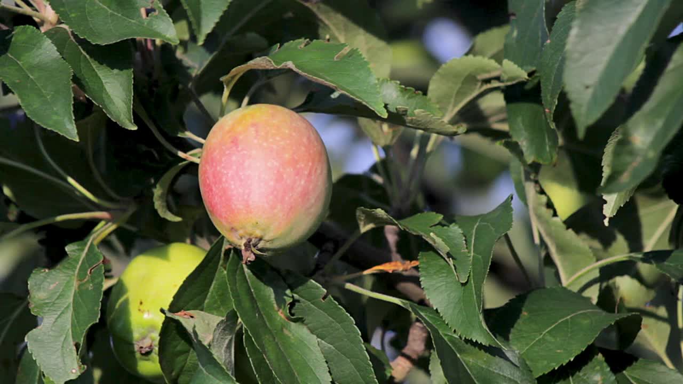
approx. length of the green apple at x=146, y=305 (cm):
6.7
gripper opening for the ripe apple at x=264, y=177 (cm):
6.0
the green apple at x=146, y=305 → the ripe apple at x=264, y=177 length (cm):
11.0
